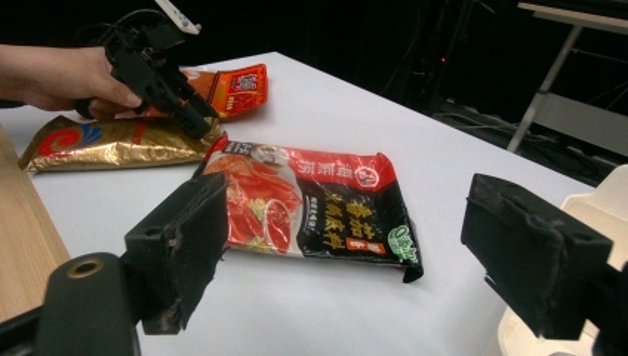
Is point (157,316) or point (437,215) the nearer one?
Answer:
Point (157,316).
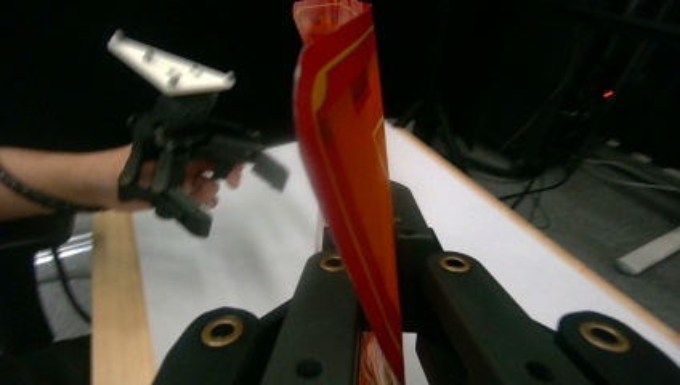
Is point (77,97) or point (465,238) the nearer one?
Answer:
Point (465,238).
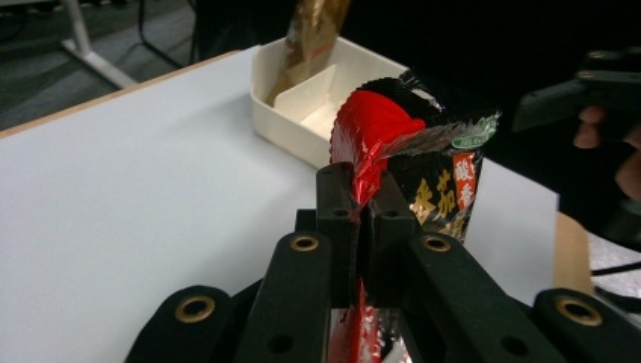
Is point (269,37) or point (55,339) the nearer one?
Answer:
Point (55,339).
